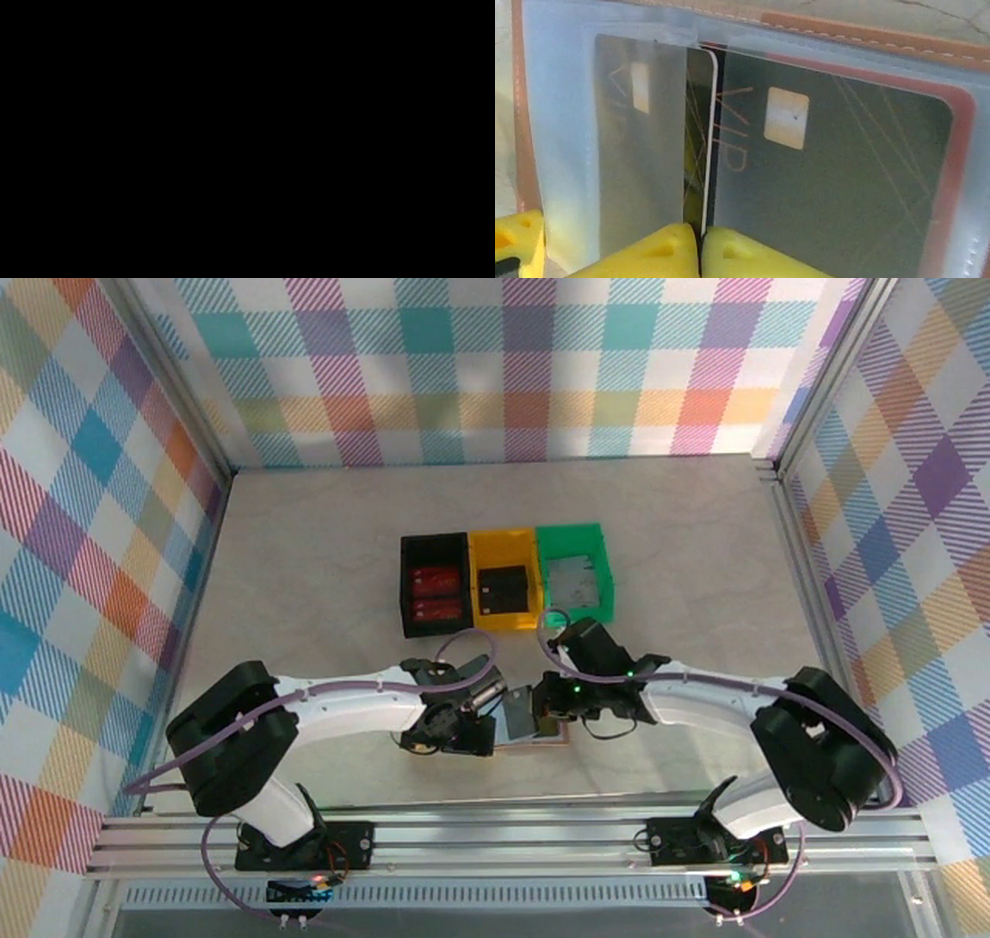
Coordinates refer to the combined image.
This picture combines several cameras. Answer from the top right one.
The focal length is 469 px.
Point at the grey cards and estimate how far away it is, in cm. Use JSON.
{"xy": [840, 170], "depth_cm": 10.1}
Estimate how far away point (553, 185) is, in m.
0.17
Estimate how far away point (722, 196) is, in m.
0.12
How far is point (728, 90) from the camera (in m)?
0.12
